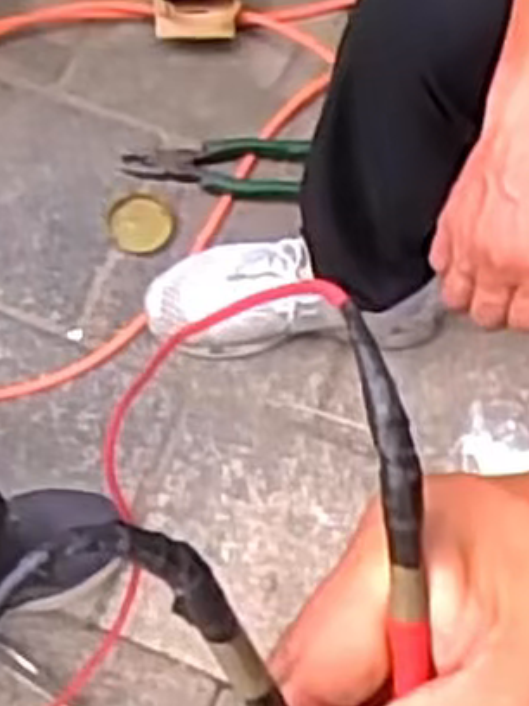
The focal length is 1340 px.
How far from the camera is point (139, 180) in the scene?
4.349ft

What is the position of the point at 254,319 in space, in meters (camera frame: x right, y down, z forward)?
(-0.010, -0.031, 1.242)

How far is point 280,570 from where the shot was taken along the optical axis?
1197mm

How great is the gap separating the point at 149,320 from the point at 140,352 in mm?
35

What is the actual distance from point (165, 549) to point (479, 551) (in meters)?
0.083

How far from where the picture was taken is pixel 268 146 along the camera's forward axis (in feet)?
4.350

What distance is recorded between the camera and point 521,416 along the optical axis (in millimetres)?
1291

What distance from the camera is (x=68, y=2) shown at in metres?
1.370

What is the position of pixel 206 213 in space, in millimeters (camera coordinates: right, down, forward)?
(-57, -137, 1310)

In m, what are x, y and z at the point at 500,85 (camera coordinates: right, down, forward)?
(0.132, -0.152, 0.775)

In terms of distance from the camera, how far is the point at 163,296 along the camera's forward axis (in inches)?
48.48

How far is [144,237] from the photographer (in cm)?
130.3

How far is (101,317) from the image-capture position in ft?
4.186

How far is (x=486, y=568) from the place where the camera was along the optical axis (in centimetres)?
32.6
